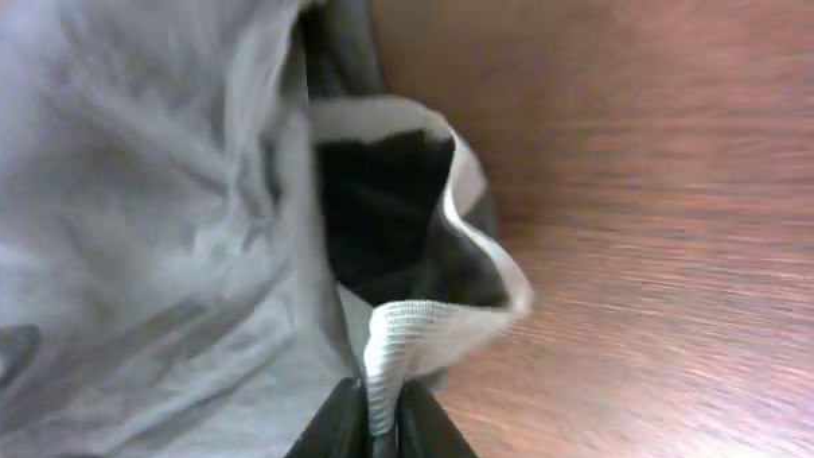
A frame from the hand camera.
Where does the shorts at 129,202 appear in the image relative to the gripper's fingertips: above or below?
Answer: above
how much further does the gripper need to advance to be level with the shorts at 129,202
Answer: 0.128 m
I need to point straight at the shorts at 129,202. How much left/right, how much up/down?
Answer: left: 0.123 m; up: 0.000 m
